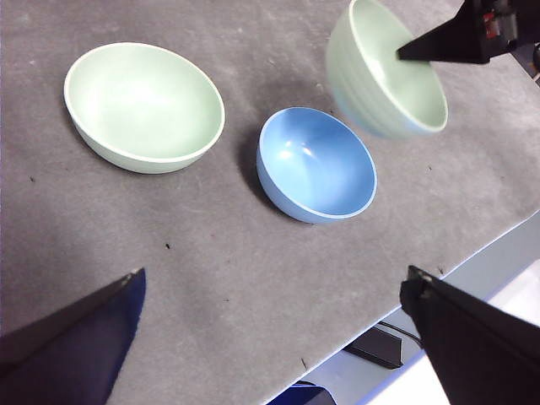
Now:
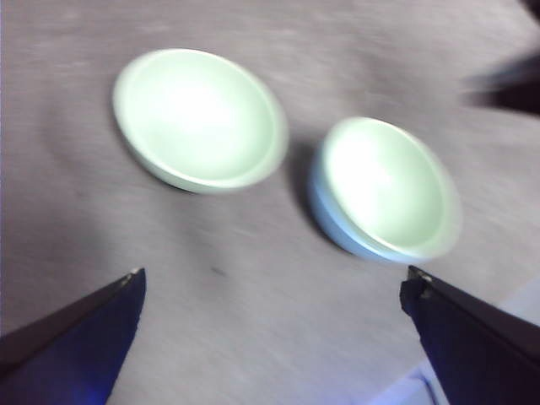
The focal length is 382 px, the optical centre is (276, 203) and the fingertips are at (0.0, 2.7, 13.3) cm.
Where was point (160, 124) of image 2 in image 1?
[112, 114]
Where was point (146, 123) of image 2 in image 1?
[98, 112]
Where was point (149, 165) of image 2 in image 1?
[102, 151]
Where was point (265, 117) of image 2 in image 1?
[212, 102]
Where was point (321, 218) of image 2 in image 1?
[270, 191]
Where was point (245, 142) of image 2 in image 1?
[196, 125]
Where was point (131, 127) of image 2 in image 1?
[83, 117]
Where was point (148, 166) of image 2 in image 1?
[100, 152]
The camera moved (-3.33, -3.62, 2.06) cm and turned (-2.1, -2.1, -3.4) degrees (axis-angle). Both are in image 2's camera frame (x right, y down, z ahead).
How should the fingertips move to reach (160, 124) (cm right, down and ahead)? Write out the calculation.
In image 1: (112, 114)
Lens distortion: small
With the camera's turn undone = (112, 114) rotated by (2.1, 2.1, 3.4) degrees = (133, 91)
Parallax in y = 91 - 124 = -33 px
Pixels from centre = 91 - 203 = -112 px
Depth = (focal length * move down - pixels from centre * move ahead) / parallax = (382 * (-3.62) - (-112) * 2.06) / (-33) = (-1382.84 - (-230.72)) / (-33) = -1152.12 / (-33) = 34.9 cm
Right of the camera = (x - centre x) * depth / focal length = (160 - 276) * 34.9 / 382 = -10.6 cm
Down from the camera = (y - centre y) * depth / focal length = (124 - 203) * 34.9 / 382 = -7.2 cm
Offset = (right, down, depth) - fingertips = (-10.6, -7.2, 34.9) - (0.0, 2.7, 13.3) = (-10.6, -9.9, 21.6) cm
Would closing now pinch that exact spot? no
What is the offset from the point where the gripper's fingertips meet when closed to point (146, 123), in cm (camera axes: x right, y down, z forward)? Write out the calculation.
In image 1: (98, 112)
Lens distortion: small
With the camera's turn undone = (98, 112) rotated by (2.1, 2.1, 3.4) degrees = (119, 89)
Parallax in y = 89 - 123 = -34 px
Pixels from centre = 89 - 203 = -114 px
Depth = (focal length * move down - pixels from centre * move ahead) / parallax = (382 * (-3.62) - (-114) * 2.06) / (-34) = (-1382.84 - (-234.84)) / (-34) = -1148 / (-34) = 33.8 cm
Right of the camera: about -11.4 cm
Down from the camera: about -7.0 cm
Offset = (right, down, depth) - fingertips = (-11.4, -7.0, 33.8) - (0.0, 2.7, 13.3) = (-11.4, -9.7, 20.5) cm
Would closing now pinch that exact spot? no
